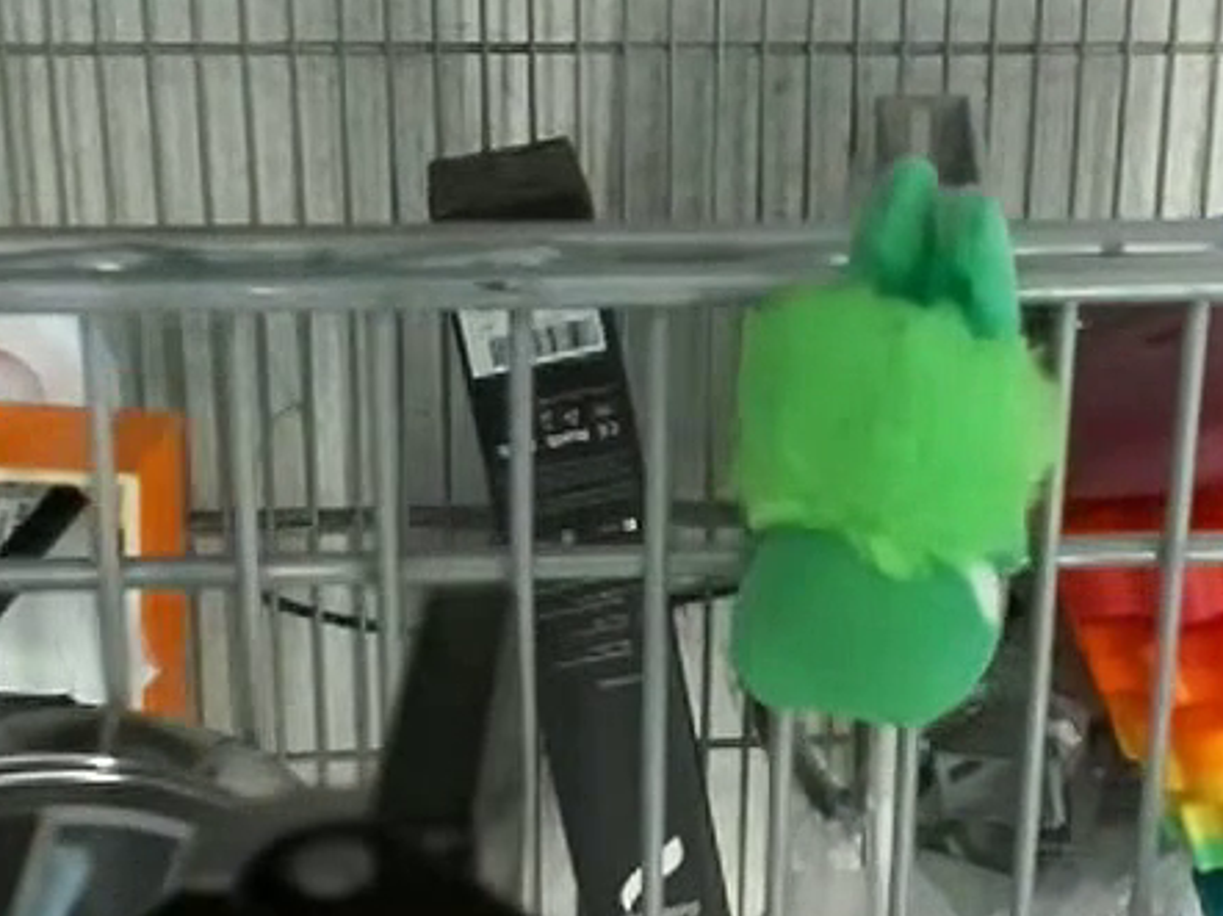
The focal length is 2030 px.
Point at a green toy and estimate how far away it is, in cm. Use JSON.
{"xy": [884, 416], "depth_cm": 29.7}
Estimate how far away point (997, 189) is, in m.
1.04
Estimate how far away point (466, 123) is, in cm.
99.6
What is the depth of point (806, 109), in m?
1.01
